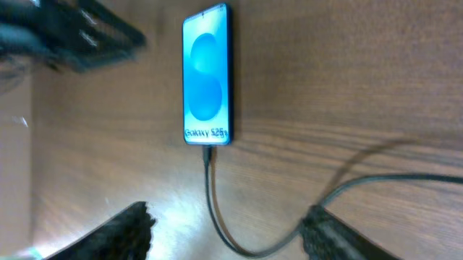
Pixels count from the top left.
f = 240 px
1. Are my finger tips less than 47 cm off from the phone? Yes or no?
Yes.
